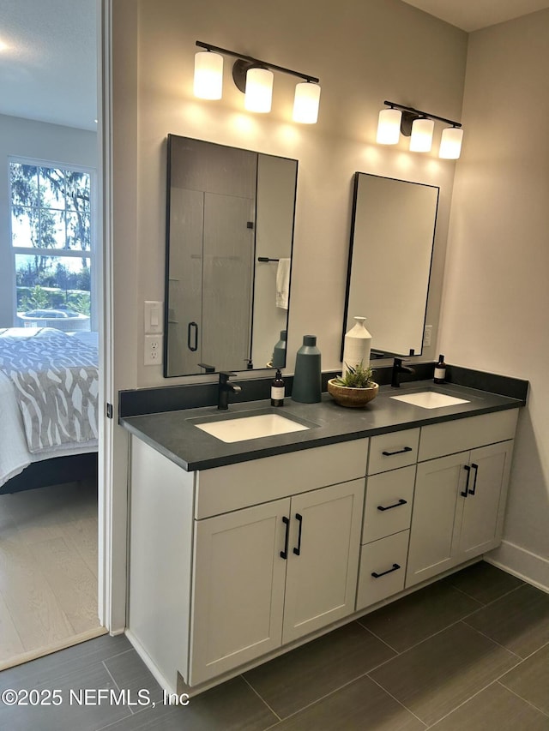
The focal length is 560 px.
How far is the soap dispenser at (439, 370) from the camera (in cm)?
296.3
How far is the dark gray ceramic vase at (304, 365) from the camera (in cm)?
237.5
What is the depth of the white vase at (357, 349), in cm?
248.4
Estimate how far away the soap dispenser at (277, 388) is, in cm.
229.9
